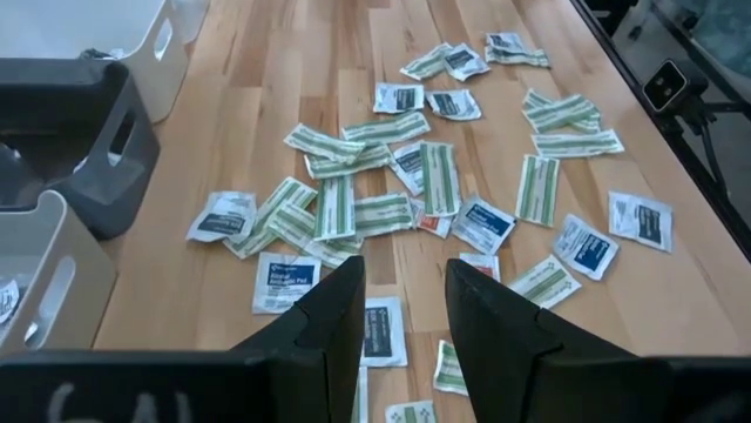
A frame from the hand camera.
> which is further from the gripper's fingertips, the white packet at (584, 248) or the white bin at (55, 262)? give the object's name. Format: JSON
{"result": "white packet"}
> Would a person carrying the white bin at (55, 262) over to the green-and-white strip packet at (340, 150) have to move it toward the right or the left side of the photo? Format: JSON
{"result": "right"}
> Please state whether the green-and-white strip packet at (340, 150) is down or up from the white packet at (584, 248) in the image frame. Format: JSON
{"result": "up"}
